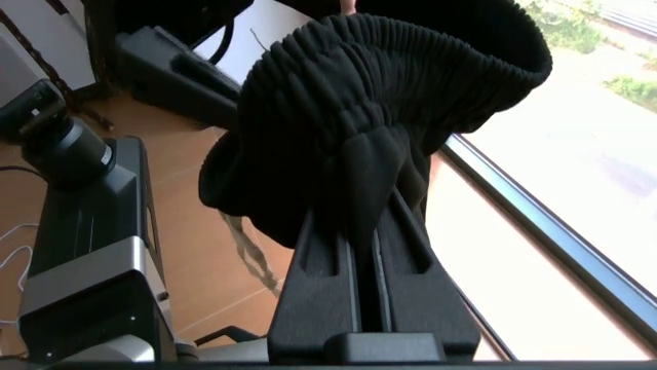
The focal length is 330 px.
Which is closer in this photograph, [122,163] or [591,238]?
[122,163]

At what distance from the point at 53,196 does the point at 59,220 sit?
4.7 centimetres

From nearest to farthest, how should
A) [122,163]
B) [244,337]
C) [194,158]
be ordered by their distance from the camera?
[122,163] < [244,337] < [194,158]

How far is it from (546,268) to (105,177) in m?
1.286

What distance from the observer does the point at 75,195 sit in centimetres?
46.0

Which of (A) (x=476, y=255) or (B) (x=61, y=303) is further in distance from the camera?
(A) (x=476, y=255)

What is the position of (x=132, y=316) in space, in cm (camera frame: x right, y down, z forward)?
(-22.2, 15.0, 37.7)

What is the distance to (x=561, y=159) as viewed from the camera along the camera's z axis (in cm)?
119.1

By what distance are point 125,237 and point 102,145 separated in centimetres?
15.6

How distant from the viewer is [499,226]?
4.047ft

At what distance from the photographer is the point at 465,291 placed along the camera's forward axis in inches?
44.24

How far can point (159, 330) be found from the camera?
0.369 m

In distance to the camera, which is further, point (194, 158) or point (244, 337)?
point (194, 158)

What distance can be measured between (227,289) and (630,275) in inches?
55.56

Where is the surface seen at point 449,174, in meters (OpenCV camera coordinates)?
(0.534, -0.051, 1.417)

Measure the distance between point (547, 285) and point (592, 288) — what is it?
139 millimetres

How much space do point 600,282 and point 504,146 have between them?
0.603 meters

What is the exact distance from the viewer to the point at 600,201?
1125 millimetres

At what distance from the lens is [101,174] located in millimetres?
466

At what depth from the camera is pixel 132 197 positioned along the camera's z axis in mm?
449

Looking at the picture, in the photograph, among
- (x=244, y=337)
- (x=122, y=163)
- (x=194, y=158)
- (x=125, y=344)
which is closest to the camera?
(x=125, y=344)

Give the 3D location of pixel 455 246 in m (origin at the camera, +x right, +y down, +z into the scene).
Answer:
(0.483, 0.223, 1.220)

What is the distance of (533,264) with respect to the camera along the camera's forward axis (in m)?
1.131
